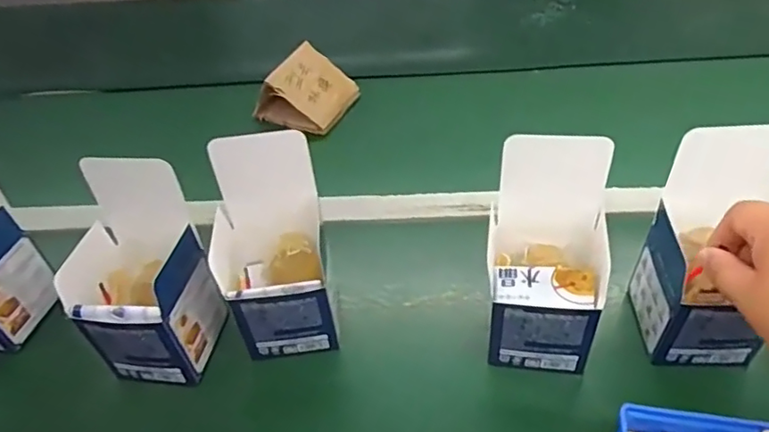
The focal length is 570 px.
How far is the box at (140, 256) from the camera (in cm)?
48.1
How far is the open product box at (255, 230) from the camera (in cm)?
48.4
